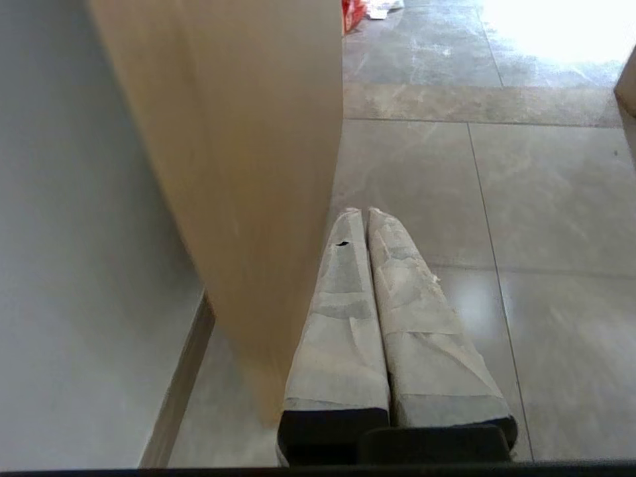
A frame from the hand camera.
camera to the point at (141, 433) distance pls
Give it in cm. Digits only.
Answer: 65
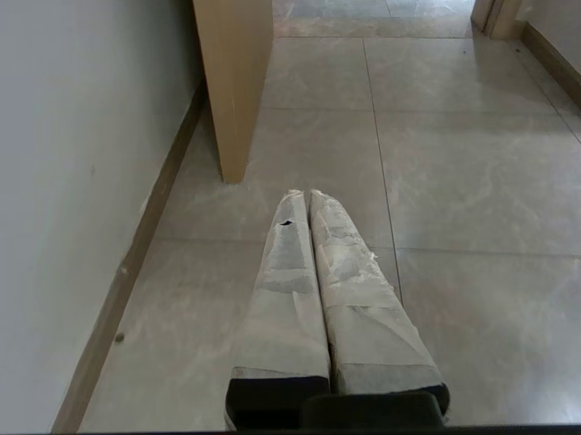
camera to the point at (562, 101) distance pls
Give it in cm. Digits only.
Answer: 144
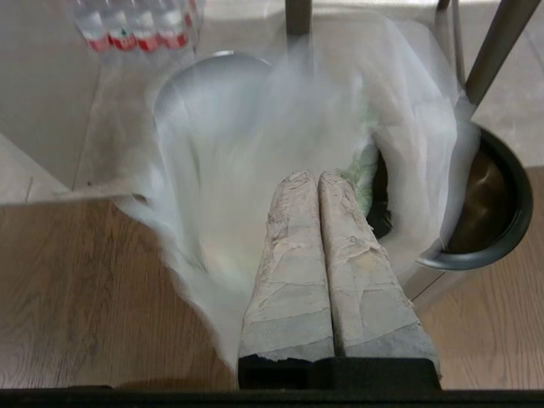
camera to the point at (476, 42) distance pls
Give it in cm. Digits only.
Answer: 94
